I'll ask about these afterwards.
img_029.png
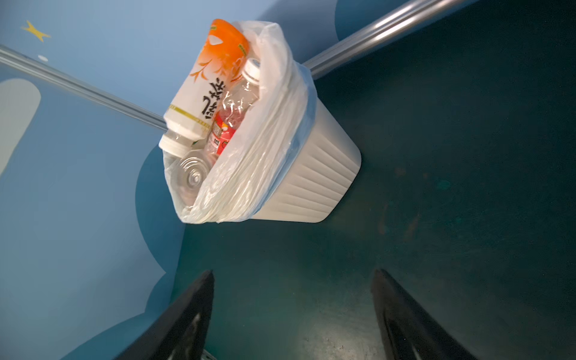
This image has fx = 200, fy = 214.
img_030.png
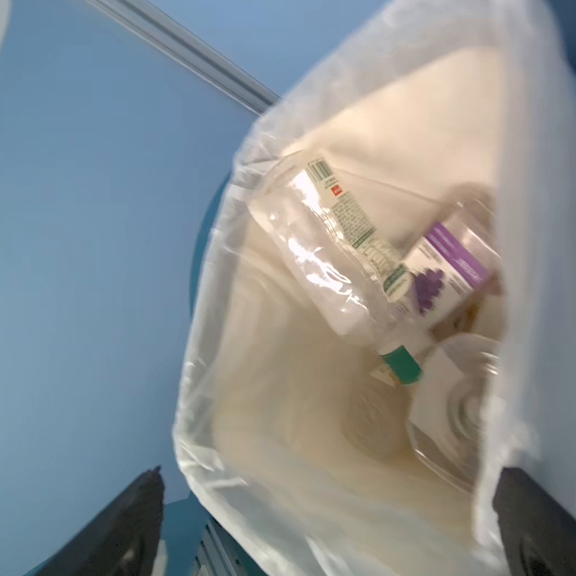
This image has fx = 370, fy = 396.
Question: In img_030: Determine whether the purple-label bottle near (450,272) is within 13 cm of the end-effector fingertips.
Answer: No.

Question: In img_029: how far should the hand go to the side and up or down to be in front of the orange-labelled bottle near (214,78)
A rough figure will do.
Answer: 10 cm left and 7 cm up to line up with the orange-labelled bottle near (214,78).

